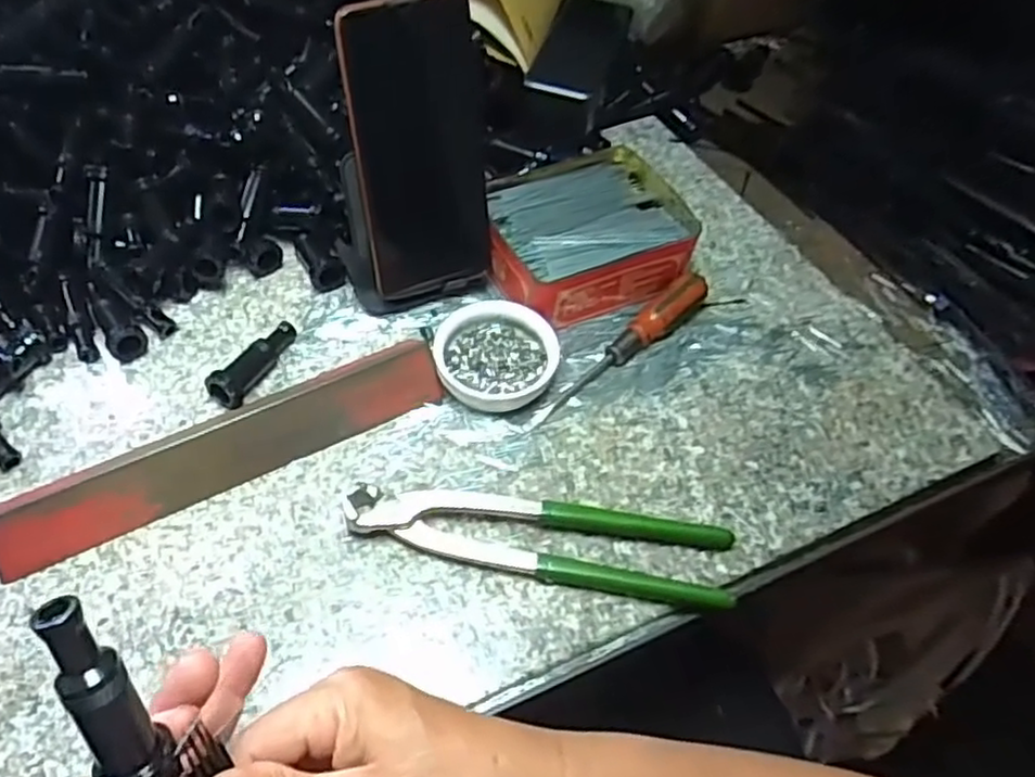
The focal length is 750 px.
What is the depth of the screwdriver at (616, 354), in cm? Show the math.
Edges: (525, 430), (705, 279)
Actual size across the view ≈ 14.3 cm
Size in the image = sqrt((705 - 525)^2 + (430 - 279)^2) = 235 px
Depth = focal length * actual size / size in the image = 750 * 14.3 / 235 = 45.6 cm
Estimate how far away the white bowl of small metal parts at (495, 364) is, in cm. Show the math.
Edges: (431, 356), (561, 356)
Actual size across the view ≈ 7.9 cm
Size in the image = 561 - 431 = 130 px
Depth = focal length * actual size / size in the image = 750 * 7.9 / 130 = 45.6 cm
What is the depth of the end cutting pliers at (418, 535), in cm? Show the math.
Edges: (350, 532), (732, 595)
Actual size across the view ≈ 20.2 cm
Size in the image = sqrt((732 - 350)^2 + (595 - 532)^2) = 387 px
Depth = focal length * actual size / size in the image = 750 * 20.2 / 387 = 39.1 cm
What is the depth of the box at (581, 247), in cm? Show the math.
Edges: (490, 276), (696, 217)
Actual size across the view ≈ 14.2 cm
Size in the image = sqrt((696 - 490)^2 + (276 - 217)^2) = 214 px
Depth = focal length * actual size / size in the image = 750 * 14.2 / 214 = 49.8 cm
